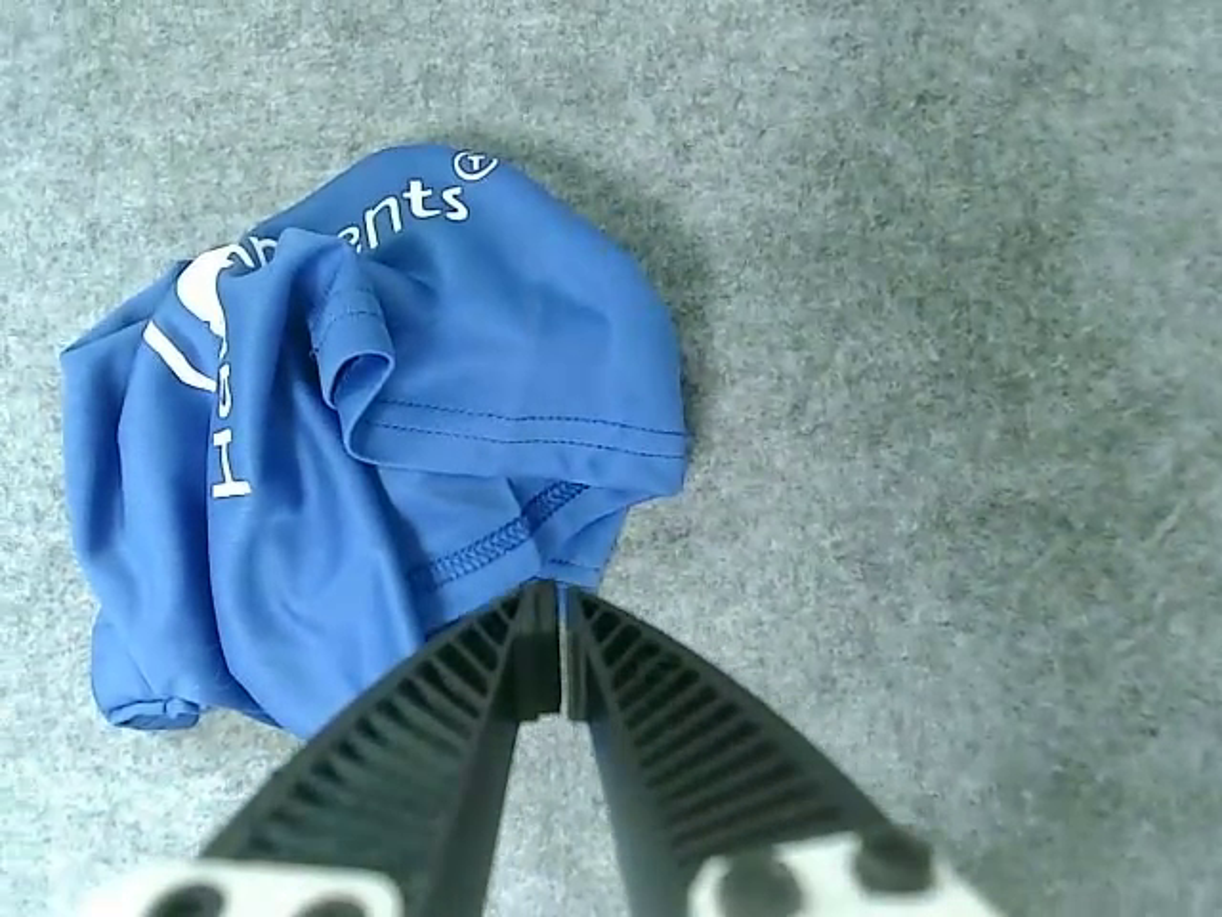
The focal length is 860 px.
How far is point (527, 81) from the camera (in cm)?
26.6
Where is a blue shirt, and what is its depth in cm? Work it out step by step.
Pixel: (392, 409)
Opposite edges: (88, 579), (646, 283)
Size in pixels = √((646 − 88)² + (579 − 283)²) = 632 px
Physical size ≈ 17.9 cm
Depth = focal length × physical size / size in pixels = 860 × 17.9 / 632 = 24.4 cm
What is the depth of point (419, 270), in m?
0.22
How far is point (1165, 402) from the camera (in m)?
0.25
